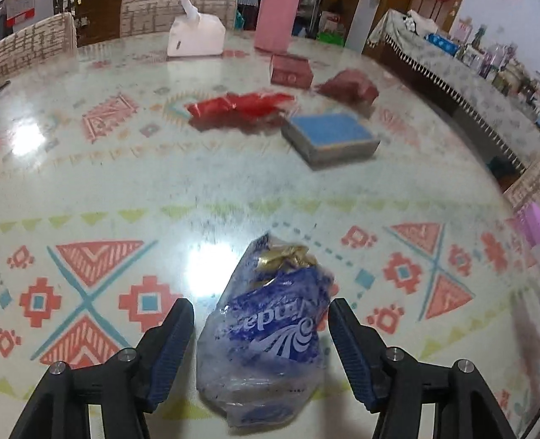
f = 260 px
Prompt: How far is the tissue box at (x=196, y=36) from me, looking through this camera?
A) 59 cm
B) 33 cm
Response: B

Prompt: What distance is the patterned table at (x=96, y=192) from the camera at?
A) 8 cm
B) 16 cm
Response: B

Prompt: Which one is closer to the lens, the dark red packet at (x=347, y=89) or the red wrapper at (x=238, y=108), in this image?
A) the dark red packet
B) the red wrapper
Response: B

